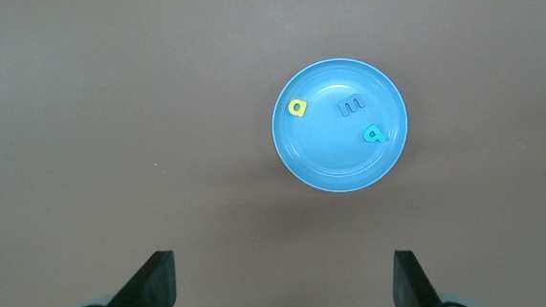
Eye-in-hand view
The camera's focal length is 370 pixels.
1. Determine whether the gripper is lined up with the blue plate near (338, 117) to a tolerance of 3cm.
No
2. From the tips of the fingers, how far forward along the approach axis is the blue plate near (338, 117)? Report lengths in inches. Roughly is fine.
16in from the fingertips.
